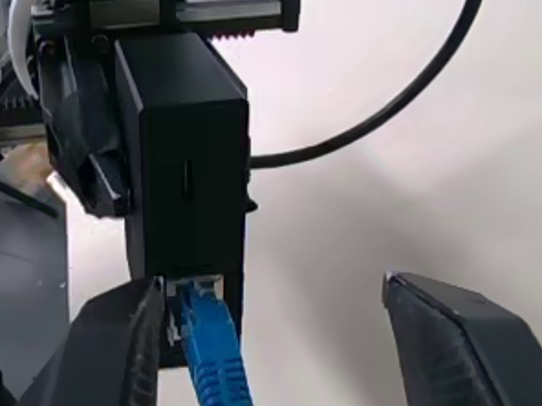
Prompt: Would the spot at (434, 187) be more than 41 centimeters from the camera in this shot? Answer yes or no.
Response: no

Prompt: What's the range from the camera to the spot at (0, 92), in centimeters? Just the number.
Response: 27.5

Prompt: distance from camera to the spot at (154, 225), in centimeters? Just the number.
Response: 12.9

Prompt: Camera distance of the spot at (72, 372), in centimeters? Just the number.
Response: 6.9

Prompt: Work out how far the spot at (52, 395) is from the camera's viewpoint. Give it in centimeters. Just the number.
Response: 6.6

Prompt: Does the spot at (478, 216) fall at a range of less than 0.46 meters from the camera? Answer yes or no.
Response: yes

